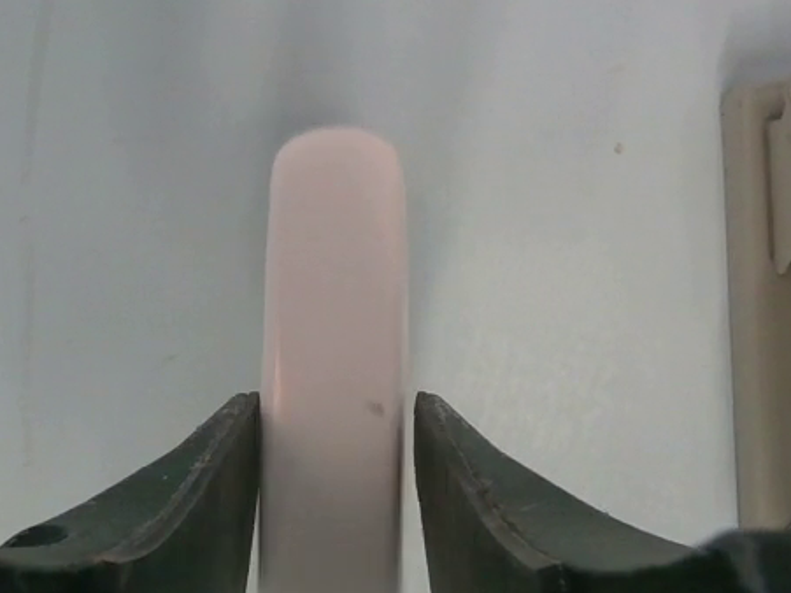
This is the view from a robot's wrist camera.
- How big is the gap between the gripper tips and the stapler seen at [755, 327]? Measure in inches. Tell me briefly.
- Roughly 4.8 in.
